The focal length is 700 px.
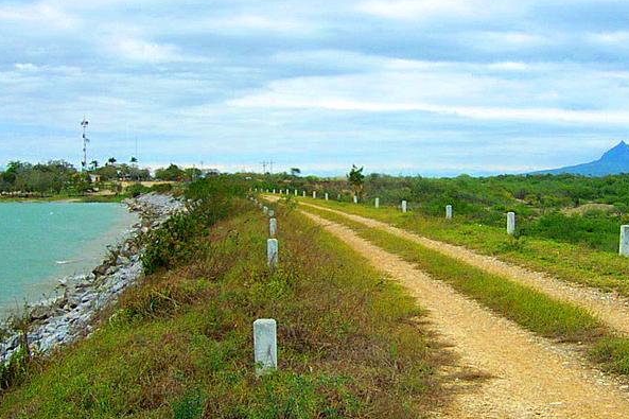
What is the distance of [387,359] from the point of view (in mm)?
7094

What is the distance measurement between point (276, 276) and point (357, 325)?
227 cm

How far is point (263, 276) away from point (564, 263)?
6.17 m

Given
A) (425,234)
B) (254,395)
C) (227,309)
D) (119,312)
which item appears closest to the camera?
(254,395)

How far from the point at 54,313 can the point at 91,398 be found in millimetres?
14170

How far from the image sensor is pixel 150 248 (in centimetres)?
1412

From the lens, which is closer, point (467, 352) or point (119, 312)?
point (467, 352)

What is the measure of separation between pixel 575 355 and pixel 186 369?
421 cm

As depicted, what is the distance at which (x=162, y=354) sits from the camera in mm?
6876

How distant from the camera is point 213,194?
89.6 feet

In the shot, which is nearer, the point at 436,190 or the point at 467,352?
the point at 467,352

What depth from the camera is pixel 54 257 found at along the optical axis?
36.8 m

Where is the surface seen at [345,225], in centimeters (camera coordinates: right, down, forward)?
(113, 59, 2559)

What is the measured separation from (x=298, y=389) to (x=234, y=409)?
2.07ft

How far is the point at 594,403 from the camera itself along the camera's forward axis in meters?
6.04

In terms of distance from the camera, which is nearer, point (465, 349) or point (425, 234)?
point (465, 349)

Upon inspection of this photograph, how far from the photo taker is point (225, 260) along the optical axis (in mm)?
12107

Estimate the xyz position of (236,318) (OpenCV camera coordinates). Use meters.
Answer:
(-0.90, 1.26, 8.12)

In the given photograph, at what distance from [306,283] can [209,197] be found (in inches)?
693

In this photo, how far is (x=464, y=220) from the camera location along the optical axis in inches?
937

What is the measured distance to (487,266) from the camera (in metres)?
13.9

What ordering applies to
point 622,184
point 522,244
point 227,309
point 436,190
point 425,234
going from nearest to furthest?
point 227,309 < point 522,244 < point 425,234 < point 436,190 < point 622,184

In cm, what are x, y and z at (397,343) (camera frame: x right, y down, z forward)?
(93, 149, 776)
